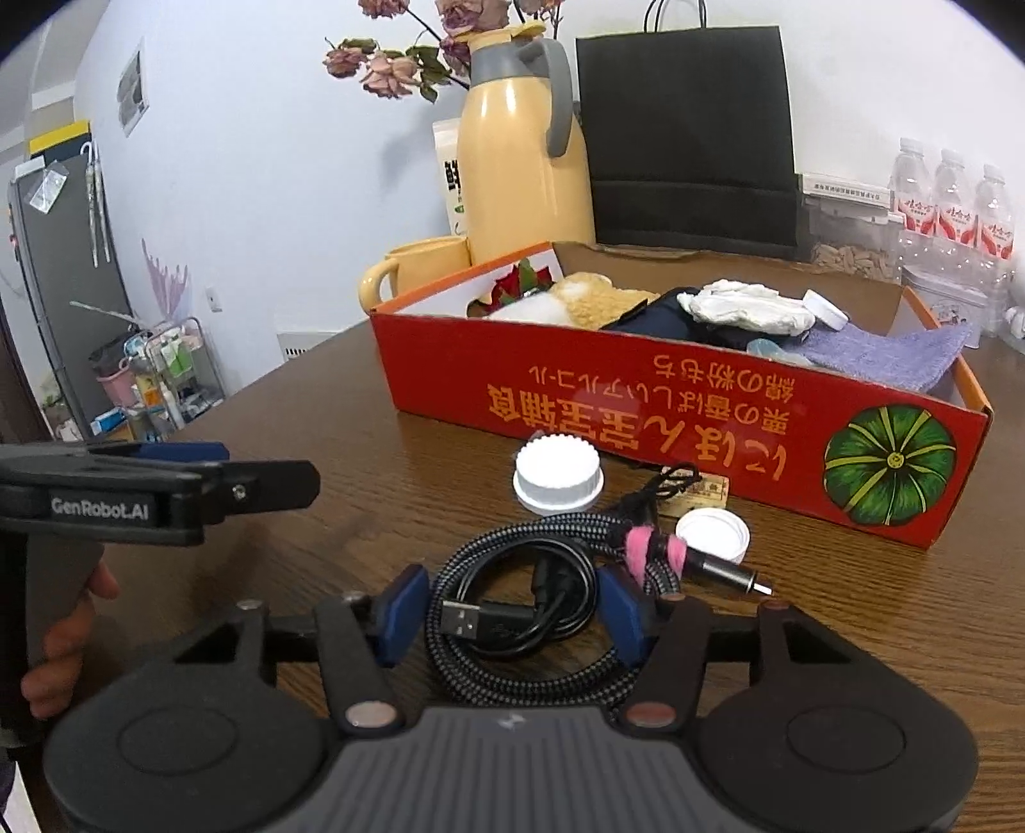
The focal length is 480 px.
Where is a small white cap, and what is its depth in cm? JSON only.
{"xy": [557, 475], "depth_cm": 20.7}
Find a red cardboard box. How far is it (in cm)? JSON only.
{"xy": [873, 458], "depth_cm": 15.1}
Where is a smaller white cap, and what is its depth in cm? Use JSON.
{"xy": [817, 305], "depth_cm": 22.1}
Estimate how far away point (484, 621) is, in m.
0.137
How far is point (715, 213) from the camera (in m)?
0.453
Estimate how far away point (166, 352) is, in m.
1.297
